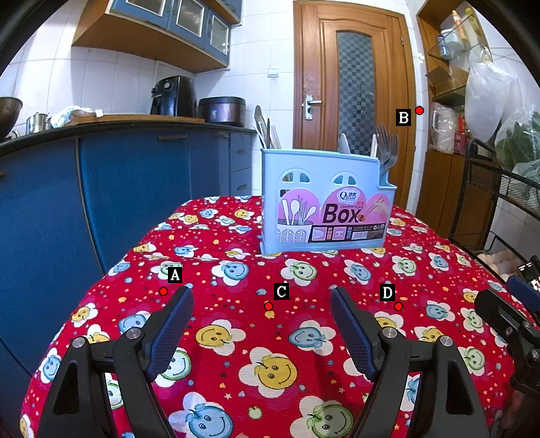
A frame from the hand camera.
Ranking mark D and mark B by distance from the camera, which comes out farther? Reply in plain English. That would be mark B.
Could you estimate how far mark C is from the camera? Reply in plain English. Mark C sits about 18.6 centimeters away.
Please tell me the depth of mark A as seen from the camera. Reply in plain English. 18.8 centimeters from the camera.
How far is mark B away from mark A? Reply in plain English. Straight line: 169.4 centimeters.
